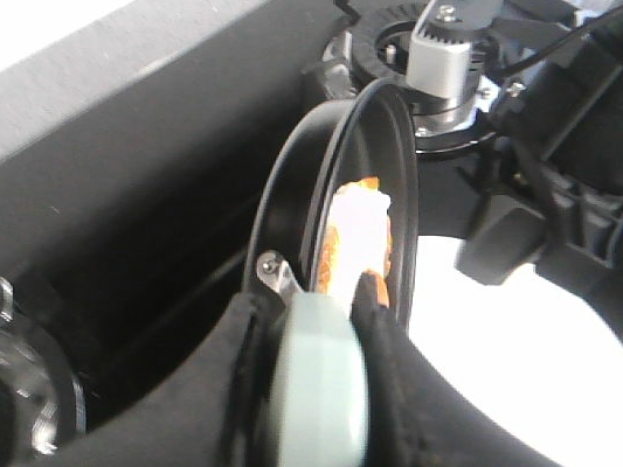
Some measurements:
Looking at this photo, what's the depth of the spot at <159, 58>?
Approximately 52.7 centimeters.
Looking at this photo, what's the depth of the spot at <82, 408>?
Approximately 33.6 centimeters.
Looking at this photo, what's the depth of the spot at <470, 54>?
Approximately 22.9 centimeters.
